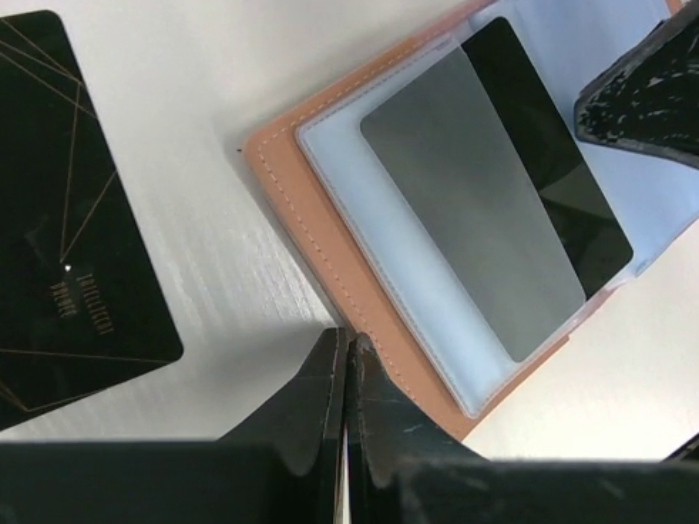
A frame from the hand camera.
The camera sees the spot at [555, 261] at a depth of 0.17 m.
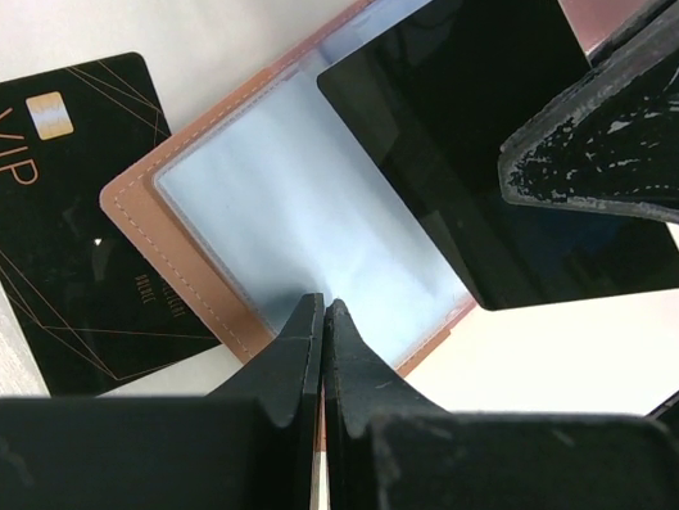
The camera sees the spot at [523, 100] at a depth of 0.11 m.
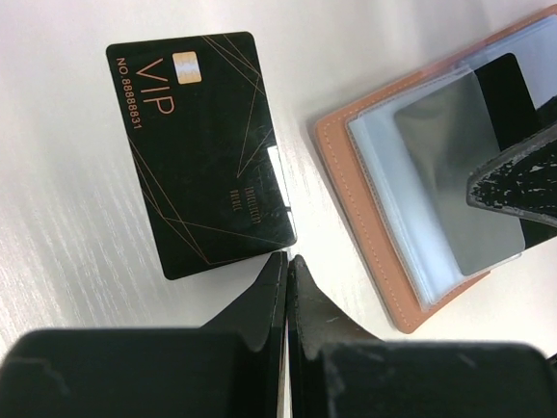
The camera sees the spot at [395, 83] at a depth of 0.16 m.
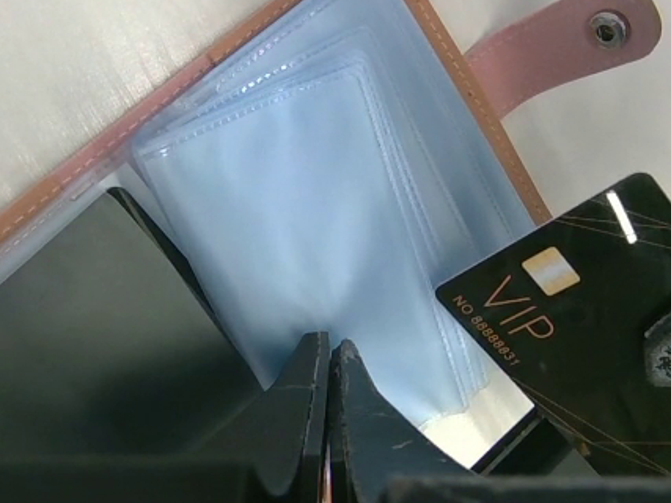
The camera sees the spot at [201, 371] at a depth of 0.13 m.
